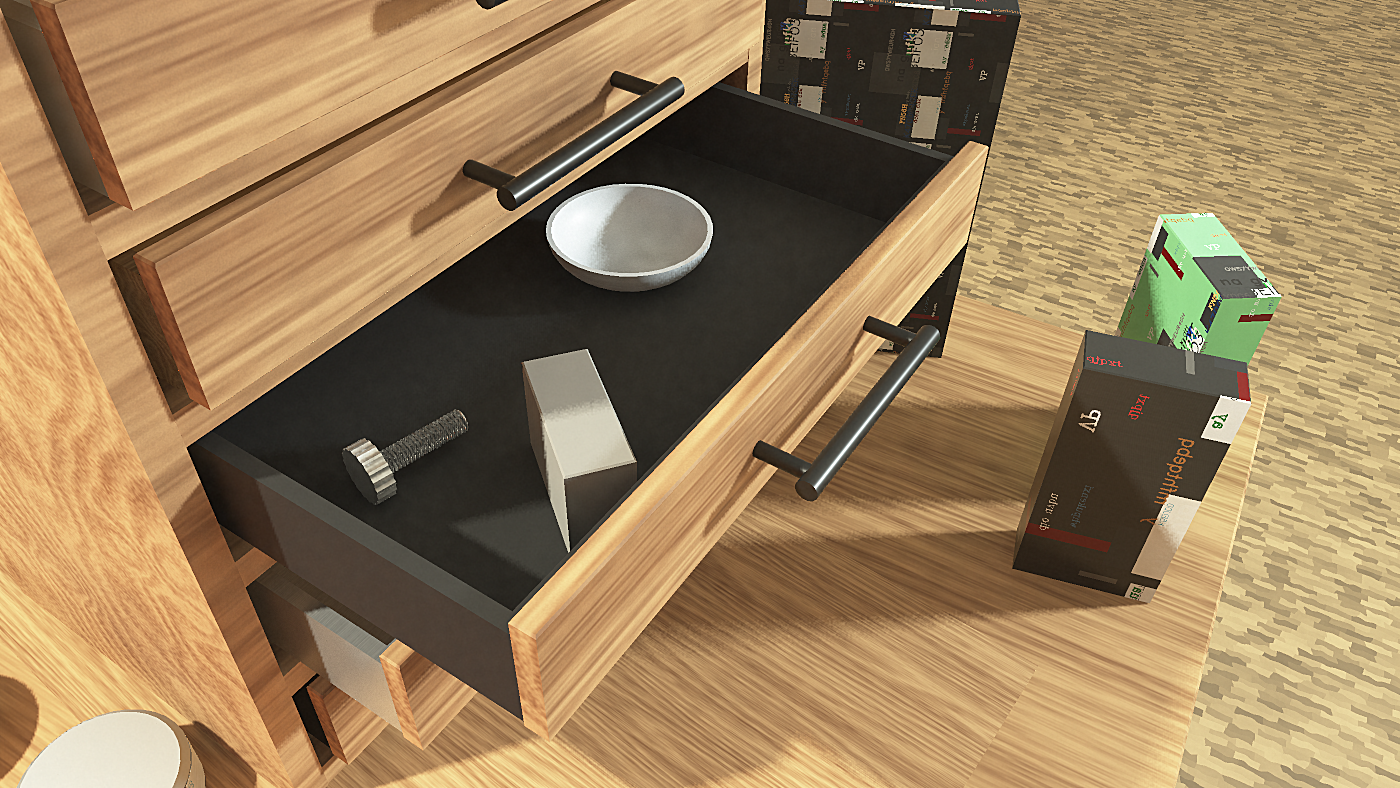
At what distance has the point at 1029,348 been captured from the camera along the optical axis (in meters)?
0.876

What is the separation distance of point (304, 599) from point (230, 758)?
7.02 inches

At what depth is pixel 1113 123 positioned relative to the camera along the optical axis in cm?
284.0

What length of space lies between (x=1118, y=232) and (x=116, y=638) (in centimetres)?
231.7

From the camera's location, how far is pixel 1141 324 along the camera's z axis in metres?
0.728

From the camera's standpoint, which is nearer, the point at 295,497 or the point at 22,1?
the point at 295,497

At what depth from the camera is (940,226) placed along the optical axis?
22.79 inches

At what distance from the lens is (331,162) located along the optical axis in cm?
40.1

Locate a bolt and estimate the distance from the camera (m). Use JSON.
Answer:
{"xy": [392, 459], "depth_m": 0.471}

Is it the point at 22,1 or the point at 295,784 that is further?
the point at 295,784

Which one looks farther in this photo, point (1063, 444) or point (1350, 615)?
point (1350, 615)

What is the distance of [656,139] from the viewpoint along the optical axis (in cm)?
72.3

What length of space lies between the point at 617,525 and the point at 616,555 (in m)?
0.012

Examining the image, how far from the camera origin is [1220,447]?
23.27 inches

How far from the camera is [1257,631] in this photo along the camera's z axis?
5.344 feet

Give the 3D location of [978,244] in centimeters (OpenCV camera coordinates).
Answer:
(62.9, -33.7, 239.5)

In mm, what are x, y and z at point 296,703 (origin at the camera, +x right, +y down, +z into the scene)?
(-215, 165, 564)

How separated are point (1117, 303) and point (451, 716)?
204.4cm
